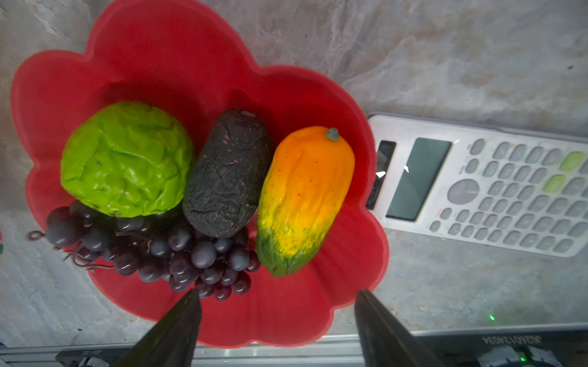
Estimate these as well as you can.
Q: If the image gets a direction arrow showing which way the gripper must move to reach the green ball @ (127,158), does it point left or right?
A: Left
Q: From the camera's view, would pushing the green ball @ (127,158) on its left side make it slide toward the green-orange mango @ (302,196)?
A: Yes
